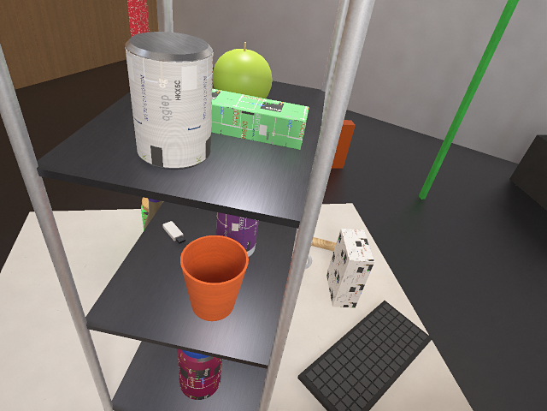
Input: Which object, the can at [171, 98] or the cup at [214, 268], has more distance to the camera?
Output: the cup
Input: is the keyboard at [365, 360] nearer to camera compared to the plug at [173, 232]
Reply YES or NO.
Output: NO
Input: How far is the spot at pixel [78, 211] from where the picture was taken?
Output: 1019mm
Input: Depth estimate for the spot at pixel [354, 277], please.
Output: 811mm
